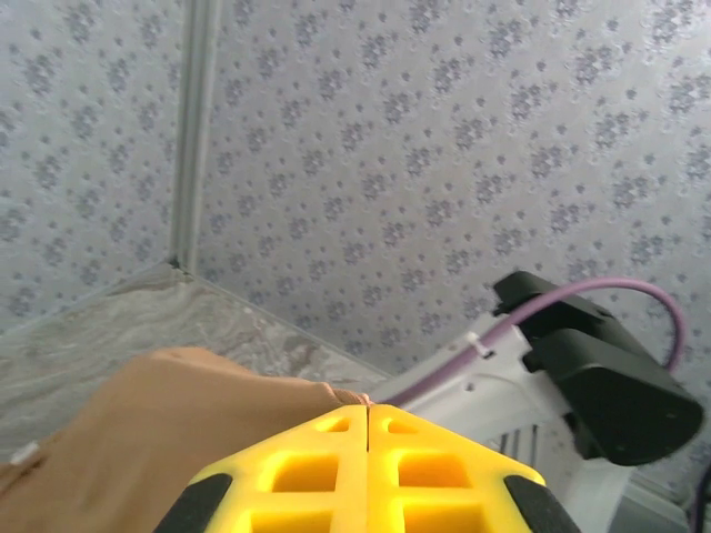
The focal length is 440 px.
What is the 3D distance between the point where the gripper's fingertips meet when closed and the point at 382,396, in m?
0.208

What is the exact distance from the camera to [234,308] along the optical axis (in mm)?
816

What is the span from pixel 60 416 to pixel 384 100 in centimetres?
61.7

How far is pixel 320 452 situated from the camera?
0.234 ft

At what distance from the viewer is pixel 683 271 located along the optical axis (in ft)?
1.937

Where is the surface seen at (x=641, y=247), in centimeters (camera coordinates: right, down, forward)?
(39.0, -2.8, 59.9)

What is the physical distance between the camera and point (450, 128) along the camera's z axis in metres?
0.640

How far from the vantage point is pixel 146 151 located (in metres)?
0.744

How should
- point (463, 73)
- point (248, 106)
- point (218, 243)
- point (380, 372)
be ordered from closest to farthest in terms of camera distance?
point (463, 73) → point (248, 106) → point (380, 372) → point (218, 243)

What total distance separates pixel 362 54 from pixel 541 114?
27.3cm

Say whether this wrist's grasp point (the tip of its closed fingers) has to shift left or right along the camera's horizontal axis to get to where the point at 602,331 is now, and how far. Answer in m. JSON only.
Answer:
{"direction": "right", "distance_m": 0.162}

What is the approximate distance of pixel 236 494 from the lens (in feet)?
0.193

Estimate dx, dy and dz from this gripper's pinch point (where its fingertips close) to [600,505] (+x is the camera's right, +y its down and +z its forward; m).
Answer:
(0.186, 0.152, 0.244)

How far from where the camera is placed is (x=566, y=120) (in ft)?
1.899

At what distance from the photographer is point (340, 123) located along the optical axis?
0.701 metres

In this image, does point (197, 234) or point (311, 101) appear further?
point (197, 234)

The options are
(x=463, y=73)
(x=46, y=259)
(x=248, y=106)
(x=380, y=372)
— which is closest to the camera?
(x=463, y=73)

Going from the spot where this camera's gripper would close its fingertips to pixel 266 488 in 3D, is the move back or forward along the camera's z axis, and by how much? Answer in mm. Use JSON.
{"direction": "back", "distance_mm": 30}

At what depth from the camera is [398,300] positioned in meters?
0.781

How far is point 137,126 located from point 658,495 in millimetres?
1015

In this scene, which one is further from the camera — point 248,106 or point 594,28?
point 248,106

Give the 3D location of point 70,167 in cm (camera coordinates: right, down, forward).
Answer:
(-42.3, -14.6, 62.8)

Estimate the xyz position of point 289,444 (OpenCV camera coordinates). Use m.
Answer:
(-0.012, 0.030, 0.073)

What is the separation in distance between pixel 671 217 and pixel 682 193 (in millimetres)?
32

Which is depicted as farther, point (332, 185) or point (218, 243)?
point (218, 243)

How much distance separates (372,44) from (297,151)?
21.2 centimetres

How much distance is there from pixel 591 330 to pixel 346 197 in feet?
1.683
